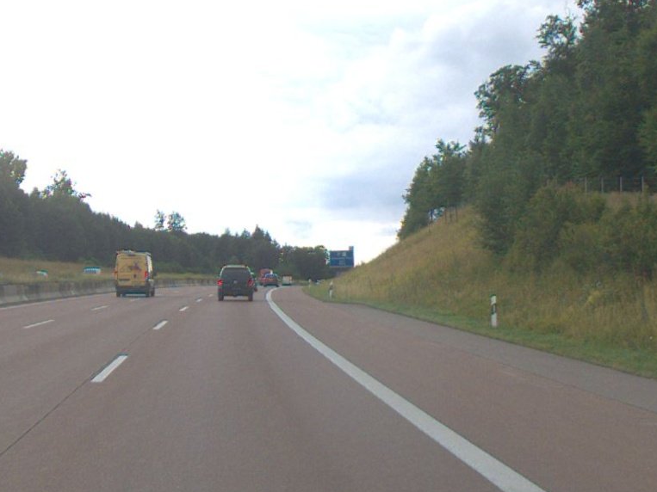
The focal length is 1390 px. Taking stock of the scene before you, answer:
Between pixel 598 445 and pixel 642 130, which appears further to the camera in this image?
pixel 642 130

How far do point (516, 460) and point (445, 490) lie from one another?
1.74 meters

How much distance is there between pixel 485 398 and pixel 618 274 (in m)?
24.2

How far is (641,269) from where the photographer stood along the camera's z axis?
38413 millimetres

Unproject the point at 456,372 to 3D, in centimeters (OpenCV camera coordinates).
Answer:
(196, 187, 2157)

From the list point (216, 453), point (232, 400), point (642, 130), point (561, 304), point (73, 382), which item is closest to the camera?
point (216, 453)

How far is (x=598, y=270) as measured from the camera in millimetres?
44679

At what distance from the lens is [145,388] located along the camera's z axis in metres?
18.1

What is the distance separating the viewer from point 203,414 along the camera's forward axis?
14937 mm

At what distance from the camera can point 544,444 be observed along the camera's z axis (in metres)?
12.7

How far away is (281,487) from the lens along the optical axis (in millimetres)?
9975

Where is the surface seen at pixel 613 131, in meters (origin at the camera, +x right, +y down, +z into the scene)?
(16.19, -6.22, 80.83)

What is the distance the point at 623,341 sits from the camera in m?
29.7

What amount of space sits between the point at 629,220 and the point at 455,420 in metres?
25.4

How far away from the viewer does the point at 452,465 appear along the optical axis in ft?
36.9

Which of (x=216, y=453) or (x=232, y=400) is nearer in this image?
(x=216, y=453)

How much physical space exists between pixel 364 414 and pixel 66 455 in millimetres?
4658

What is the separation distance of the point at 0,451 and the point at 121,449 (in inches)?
41.1

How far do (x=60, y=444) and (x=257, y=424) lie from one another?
242 cm

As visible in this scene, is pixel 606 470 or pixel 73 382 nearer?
pixel 606 470

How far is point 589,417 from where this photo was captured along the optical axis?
599 inches

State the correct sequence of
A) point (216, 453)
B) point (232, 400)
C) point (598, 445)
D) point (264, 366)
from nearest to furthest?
1. point (216, 453)
2. point (598, 445)
3. point (232, 400)
4. point (264, 366)

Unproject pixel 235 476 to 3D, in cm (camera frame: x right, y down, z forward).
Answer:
(-70, 166, 1039)
